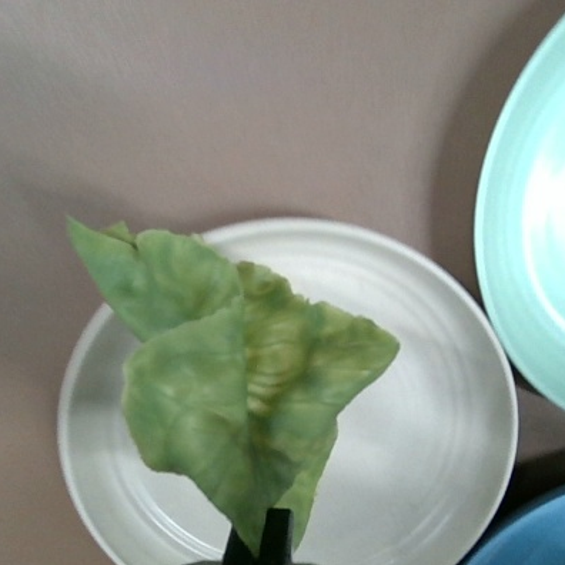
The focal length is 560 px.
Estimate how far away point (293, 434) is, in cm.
15.5
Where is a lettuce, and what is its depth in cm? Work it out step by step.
Position in the image: (244, 374)
Edge pixels: (144, 459), (245, 262)
Size in pixels = √((245 - 144)² + (459 - 262)²) = 221 px
Real size ≈ 6.1 cm
Depth = focal length × real size / size in pixels = 560 × 6.1 / 221 = 15.5 cm
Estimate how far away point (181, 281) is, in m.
0.147
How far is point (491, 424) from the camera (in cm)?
24.6
